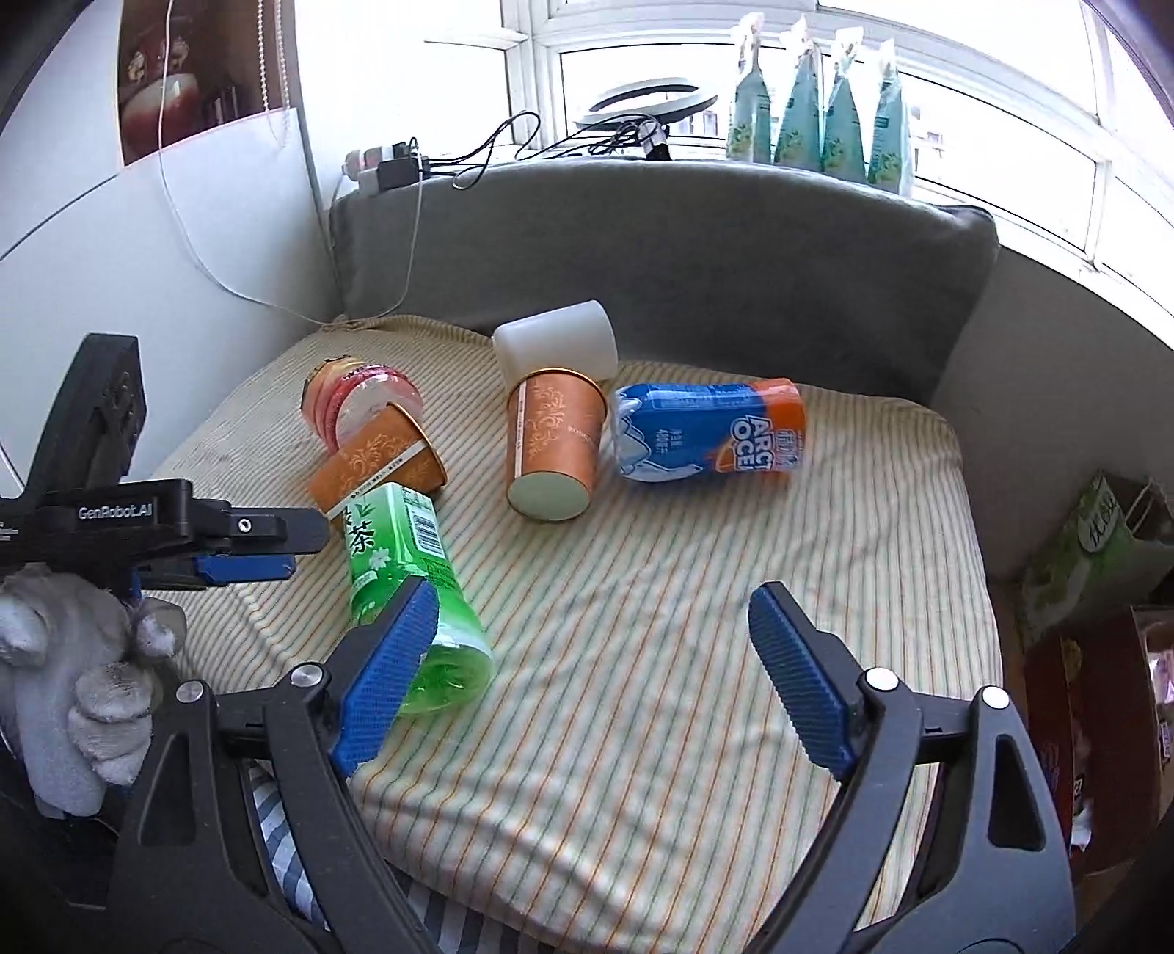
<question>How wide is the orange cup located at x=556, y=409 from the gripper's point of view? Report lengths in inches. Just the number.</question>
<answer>2.2</answer>
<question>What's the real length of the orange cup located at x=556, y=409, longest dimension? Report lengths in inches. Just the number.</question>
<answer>4.0</answer>
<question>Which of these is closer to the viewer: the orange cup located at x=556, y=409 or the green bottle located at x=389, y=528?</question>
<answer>green bottle</answer>
